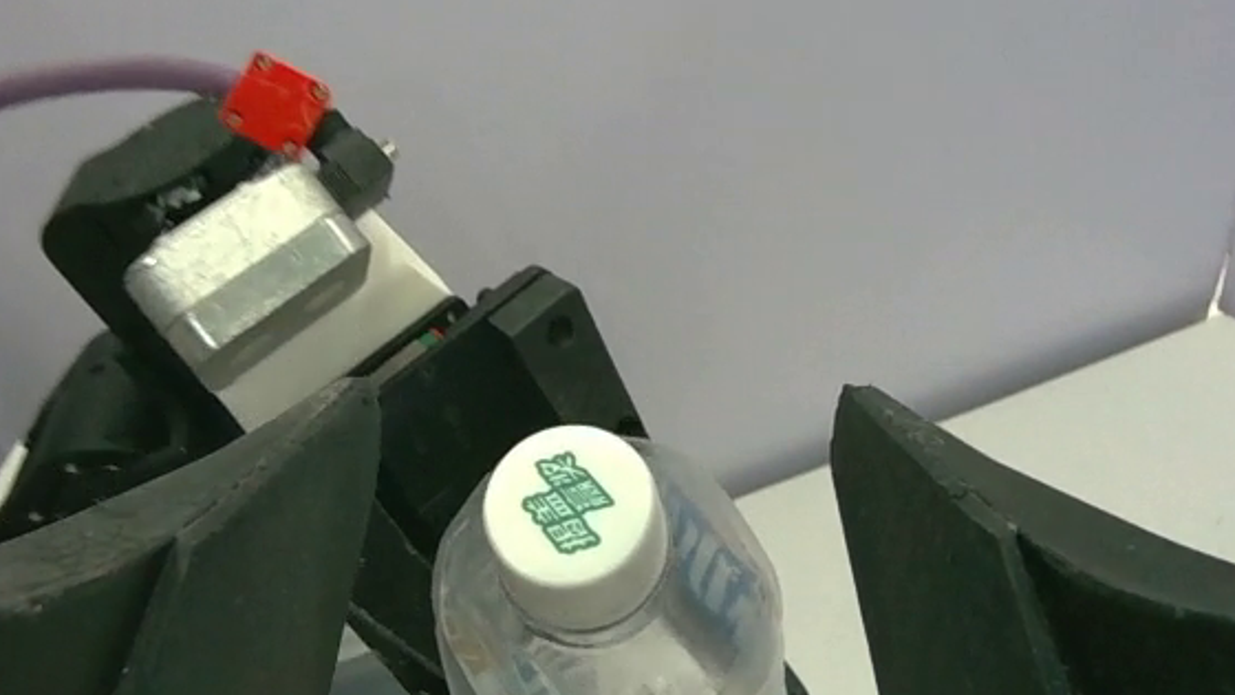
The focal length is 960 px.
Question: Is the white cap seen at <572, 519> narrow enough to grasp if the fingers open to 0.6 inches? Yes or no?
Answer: no

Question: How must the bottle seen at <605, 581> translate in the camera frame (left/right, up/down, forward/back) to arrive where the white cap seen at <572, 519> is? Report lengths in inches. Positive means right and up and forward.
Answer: [-0.2, 0.3, 0.2]

